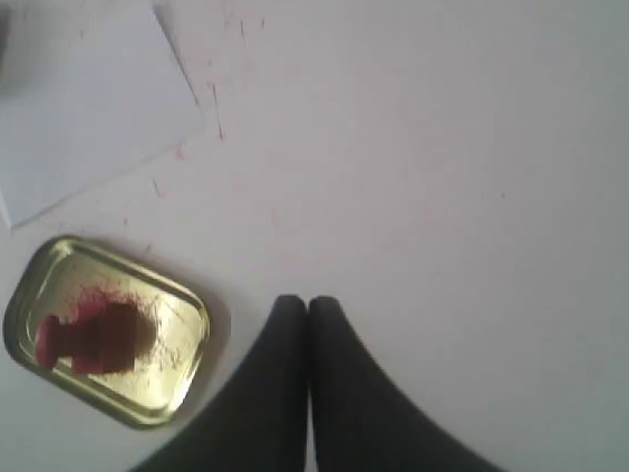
The white paper at pixel 84,107 has a depth from the camera of 14.3 in.
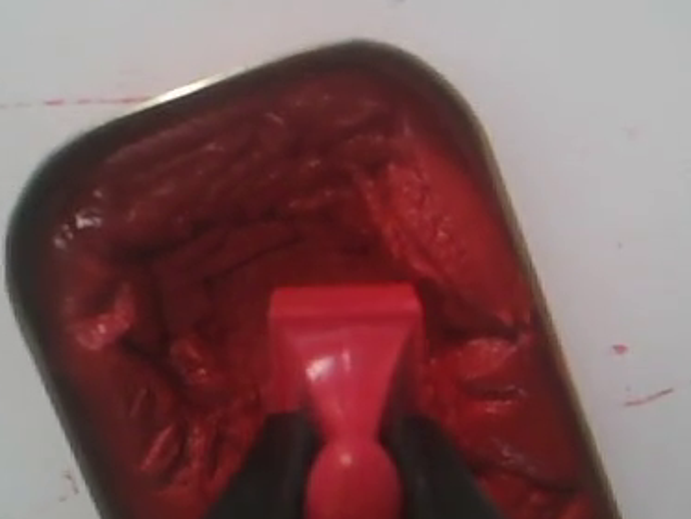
The red stamp at pixel 341,358 has a depth from the camera of 4.4 in.
